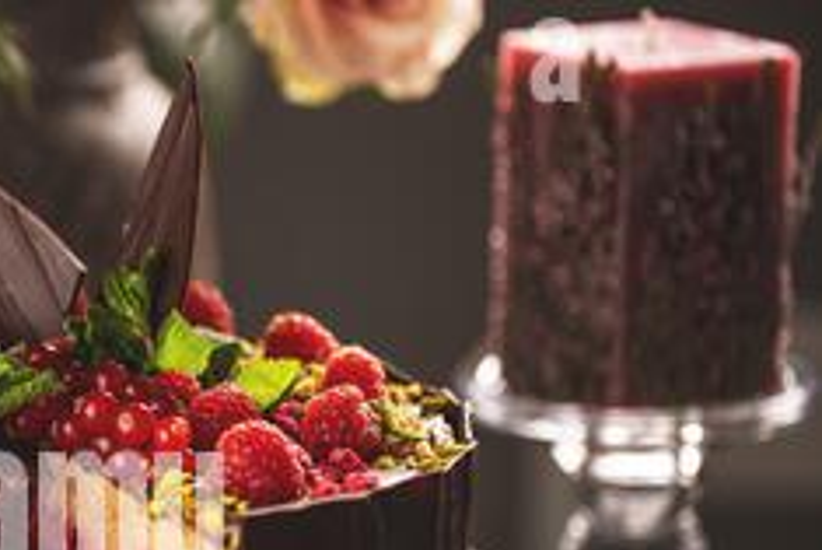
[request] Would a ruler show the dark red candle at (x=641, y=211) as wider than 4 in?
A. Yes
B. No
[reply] B
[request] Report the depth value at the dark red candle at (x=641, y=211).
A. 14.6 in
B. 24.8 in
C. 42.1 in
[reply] C
